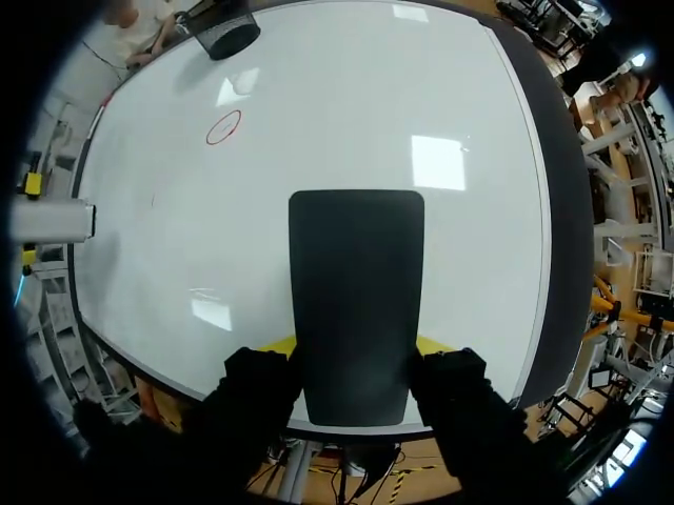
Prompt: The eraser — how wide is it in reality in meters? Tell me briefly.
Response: To fit around the eraser, the fingers should spread 0.049 m.

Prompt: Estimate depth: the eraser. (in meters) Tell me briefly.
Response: From the lens, the eraser is about 0.080 m away.

